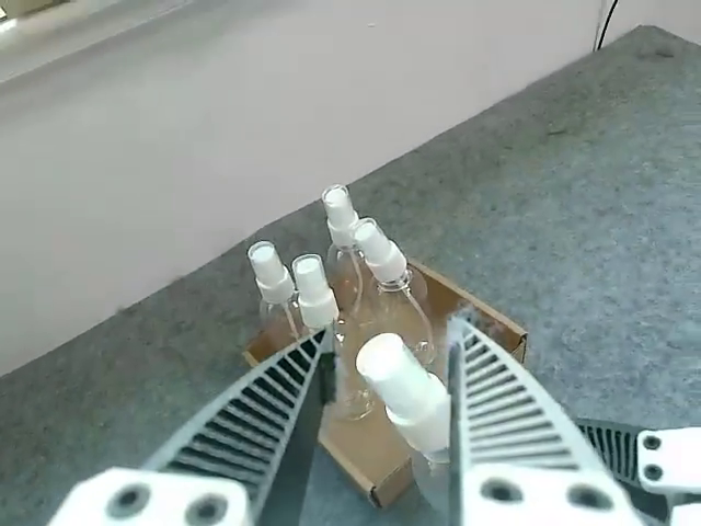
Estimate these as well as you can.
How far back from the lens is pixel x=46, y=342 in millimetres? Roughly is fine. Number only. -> 484
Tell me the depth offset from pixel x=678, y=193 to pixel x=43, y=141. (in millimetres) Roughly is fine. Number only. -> -65
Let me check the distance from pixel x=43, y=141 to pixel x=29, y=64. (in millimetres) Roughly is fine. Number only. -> 63
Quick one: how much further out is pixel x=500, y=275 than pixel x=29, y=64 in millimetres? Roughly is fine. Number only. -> 89
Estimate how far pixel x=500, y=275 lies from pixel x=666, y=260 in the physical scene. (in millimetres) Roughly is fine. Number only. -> 132
